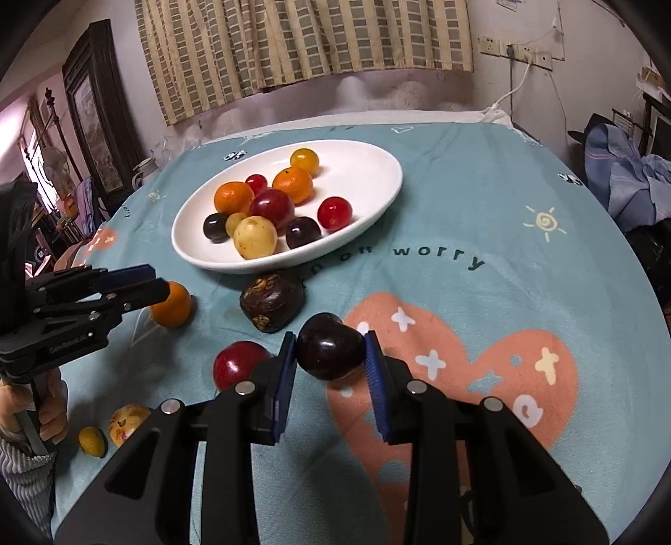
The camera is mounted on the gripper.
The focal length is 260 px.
**Question:** How far into the scene is the point at (x=207, y=333), counting from the camera?
**Answer:** The distance between the lens and the point at (x=207, y=333) is 178 mm.

**Question:** Estimate how far from the lens the point at (x=363, y=113) is.
**Answer:** Relative to the camera, the point at (x=363, y=113) sits at a depth of 532 mm.

**Question:** How much distance separates the camera from the point at (x=428, y=342)?
**Answer:** The camera sees the point at (x=428, y=342) at a depth of 141 mm.

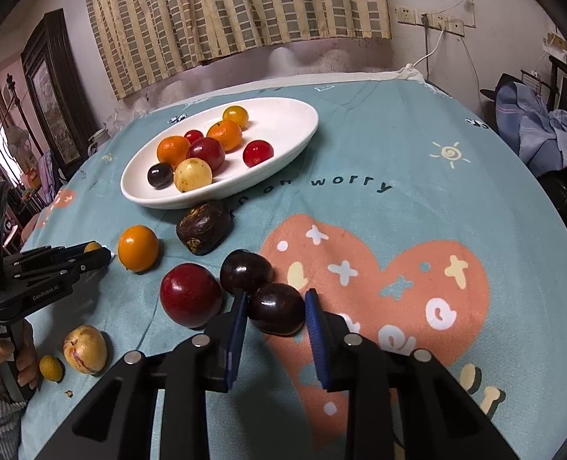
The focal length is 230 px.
**Question:** How far into the scene is the point at (x=430, y=109), counting from the camera?
**Answer:** The distance between the lens and the point at (x=430, y=109) is 254 mm.

**Question:** Estimate how far from the lens the point at (x=256, y=147) is.
**Answer:** Relative to the camera, the point at (x=256, y=147) sits at a depth of 211 mm.

**Question:** How much distance separates the camera from the point at (x=160, y=313)?
**Answer:** The camera sees the point at (x=160, y=313) at a depth of 143 mm.

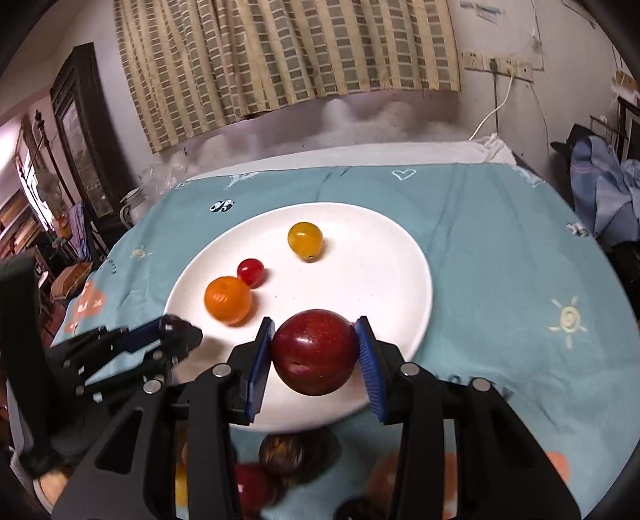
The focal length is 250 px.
**Question:** How far into the scene is the point at (x=263, y=421), counting from the camera?
**Answer:** The distance between the lens and the point at (x=263, y=421) is 131 mm.

**Question:** Estimate how far from the lens the point at (x=365, y=390) is.
**Answer:** Relative to the camera, the point at (x=365, y=390) sits at a depth of 135 mm.

**Question:** How much distance separates the camera from the point at (x=374, y=254)?
**Answer:** The camera sees the point at (x=374, y=254) at a depth of 244 mm.

